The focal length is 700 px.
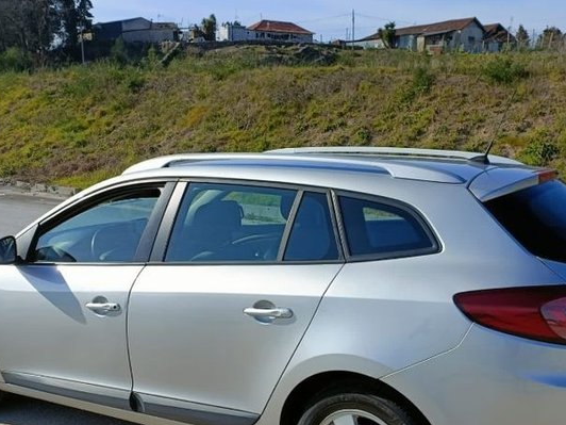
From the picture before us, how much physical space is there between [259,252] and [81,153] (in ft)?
65.3

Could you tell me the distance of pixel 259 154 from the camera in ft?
12.4

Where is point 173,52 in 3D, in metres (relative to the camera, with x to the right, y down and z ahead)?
(-5.10, -7.48, 33.23)

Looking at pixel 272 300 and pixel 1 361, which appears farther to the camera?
pixel 1 361

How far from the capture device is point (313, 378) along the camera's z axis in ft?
9.73

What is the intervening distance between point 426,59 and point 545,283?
61.1 feet

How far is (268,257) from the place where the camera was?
3.22m

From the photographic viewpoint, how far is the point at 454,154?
149 inches

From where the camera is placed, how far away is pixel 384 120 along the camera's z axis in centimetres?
1784

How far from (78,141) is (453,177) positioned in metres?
21.5

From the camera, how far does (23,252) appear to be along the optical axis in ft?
13.3

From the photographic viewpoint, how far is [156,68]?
27.8 m

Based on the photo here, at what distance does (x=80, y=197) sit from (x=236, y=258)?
3.76 ft

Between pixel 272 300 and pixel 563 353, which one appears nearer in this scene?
pixel 563 353

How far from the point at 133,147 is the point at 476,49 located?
1119 centimetres

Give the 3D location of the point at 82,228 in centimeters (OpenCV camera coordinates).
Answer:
(-115, 9, 406)

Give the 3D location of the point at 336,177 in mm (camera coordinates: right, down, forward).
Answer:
(247, -161, 3199)

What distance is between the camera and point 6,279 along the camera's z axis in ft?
13.3

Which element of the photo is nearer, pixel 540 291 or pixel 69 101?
pixel 540 291

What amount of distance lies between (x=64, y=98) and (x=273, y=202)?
2612 cm

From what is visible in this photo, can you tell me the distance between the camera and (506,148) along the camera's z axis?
1462 centimetres

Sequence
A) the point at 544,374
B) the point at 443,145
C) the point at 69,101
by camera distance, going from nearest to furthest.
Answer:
the point at 544,374 < the point at 443,145 < the point at 69,101

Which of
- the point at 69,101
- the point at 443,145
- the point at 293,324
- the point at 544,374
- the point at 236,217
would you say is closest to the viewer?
the point at 544,374
